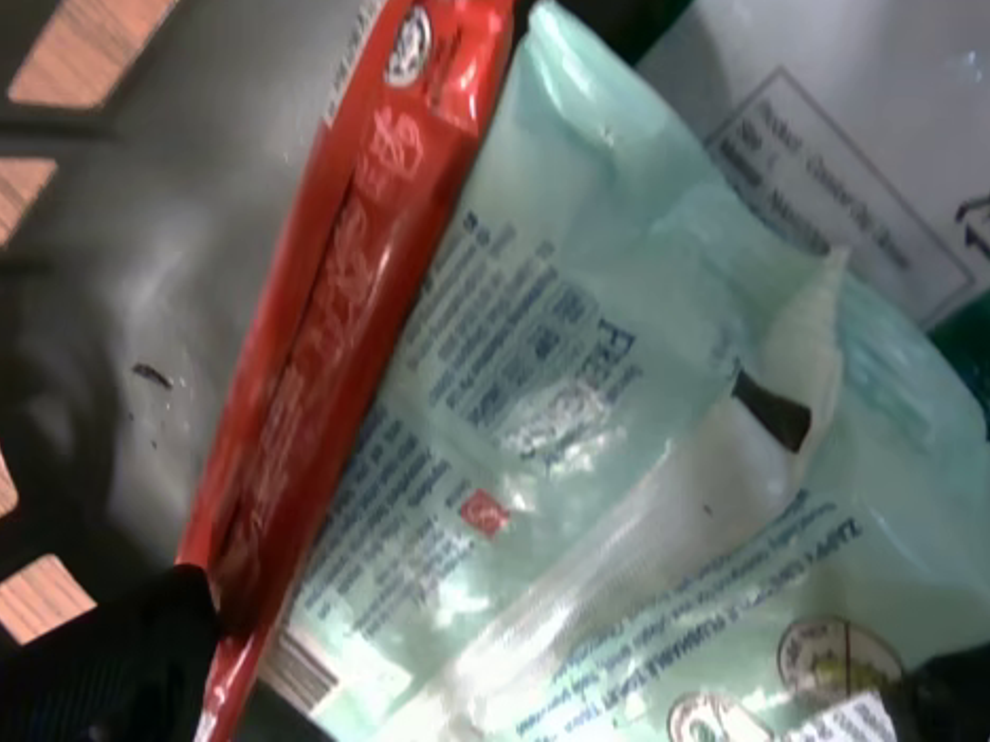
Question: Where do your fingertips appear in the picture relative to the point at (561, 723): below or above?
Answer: above

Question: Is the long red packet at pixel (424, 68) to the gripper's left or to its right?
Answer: left

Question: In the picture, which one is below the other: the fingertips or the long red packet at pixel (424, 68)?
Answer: the fingertips

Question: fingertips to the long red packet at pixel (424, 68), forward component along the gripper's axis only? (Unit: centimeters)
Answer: about 0.7 centimeters

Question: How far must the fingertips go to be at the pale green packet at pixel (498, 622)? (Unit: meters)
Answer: about 0.007 meters

